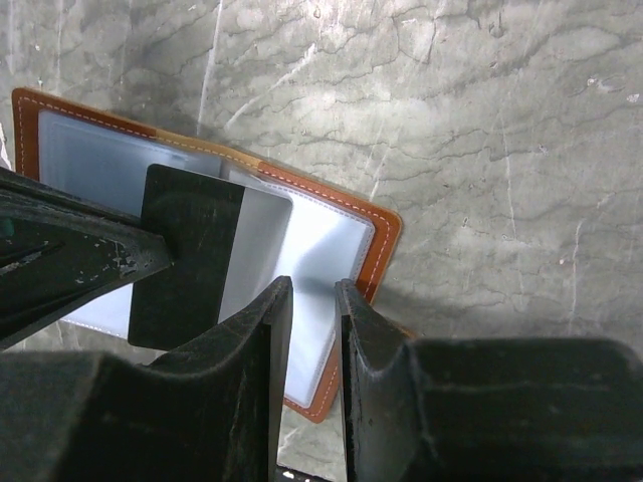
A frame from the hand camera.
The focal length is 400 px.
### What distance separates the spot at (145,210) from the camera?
0.147 m from the camera.

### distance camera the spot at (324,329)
Looks like 0.162 m.

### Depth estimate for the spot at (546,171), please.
Close to 0.119 m.

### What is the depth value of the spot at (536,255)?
It's roughly 0.127 m from the lens.

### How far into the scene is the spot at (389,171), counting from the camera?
Estimated at 0.136 m.

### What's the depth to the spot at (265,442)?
Somewhere near 0.100 m.

